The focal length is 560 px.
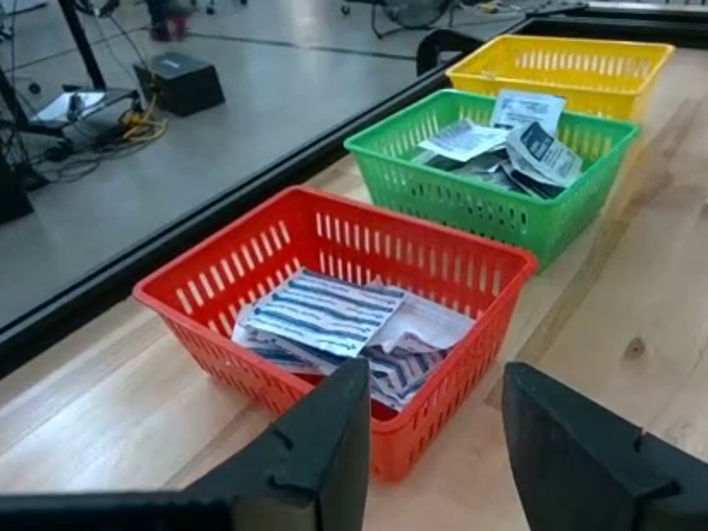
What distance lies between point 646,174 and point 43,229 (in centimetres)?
233.5

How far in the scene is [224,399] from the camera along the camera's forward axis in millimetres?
277

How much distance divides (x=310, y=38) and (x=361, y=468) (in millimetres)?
4253

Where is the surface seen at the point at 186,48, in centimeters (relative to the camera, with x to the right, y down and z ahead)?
(-121.0, -157.0, 417.6)

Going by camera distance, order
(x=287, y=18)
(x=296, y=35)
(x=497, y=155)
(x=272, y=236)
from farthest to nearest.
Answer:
(x=287, y=18)
(x=296, y=35)
(x=497, y=155)
(x=272, y=236)

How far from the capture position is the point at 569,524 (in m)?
0.073

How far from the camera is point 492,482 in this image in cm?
22.1

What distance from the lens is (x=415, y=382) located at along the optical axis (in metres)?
0.238

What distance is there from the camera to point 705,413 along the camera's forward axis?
0.756 feet

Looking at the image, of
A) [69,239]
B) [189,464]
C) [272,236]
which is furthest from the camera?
[69,239]

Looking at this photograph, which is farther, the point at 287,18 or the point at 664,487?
the point at 287,18

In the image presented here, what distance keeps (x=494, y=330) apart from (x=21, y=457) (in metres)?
0.227

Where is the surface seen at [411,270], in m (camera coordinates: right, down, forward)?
(0.030, 0.003, 0.290)

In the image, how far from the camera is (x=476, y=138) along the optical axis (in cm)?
35.2

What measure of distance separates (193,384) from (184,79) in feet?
9.912

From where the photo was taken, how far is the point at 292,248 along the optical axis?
0.323 metres

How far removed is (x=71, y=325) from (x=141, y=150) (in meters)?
2.652

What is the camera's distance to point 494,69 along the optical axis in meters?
0.507

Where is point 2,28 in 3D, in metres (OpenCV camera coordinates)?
(-2.263, -1.529, 3.777)

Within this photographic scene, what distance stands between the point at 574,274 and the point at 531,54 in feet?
0.902

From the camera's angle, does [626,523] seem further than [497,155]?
No

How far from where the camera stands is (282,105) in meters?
3.019

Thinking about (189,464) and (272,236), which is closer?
(189,464)
